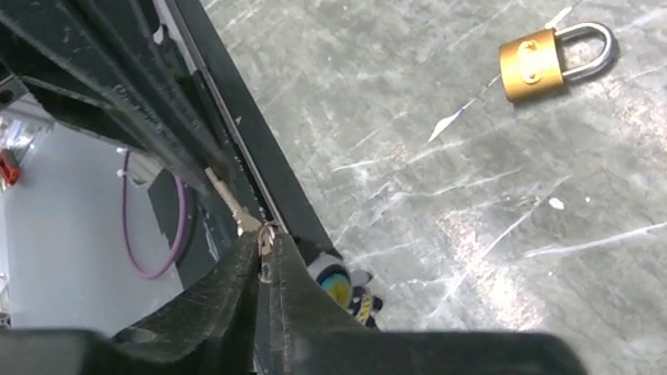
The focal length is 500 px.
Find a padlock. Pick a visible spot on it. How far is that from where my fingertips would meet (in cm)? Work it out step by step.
Where the fingertips would meet: pixel (265, 244), depth ≈ 14.9 cm
Padlock: pixel (532, 73), depth ≈ 28.4 cm
Forward = object depth − fingertip depth = 28.4 − 14.9 = 13.5 cm
Right of the fingertips ≈ 14.8 cm
Down from the fingertips ≈ -8.1 cm
Distance = √(forward² + right² + down²) = √(13.5² + 14.8² + (-8.1)²) = 21.6 cm
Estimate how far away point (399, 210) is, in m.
0.338
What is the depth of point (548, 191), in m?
0.275
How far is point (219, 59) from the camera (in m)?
0.531
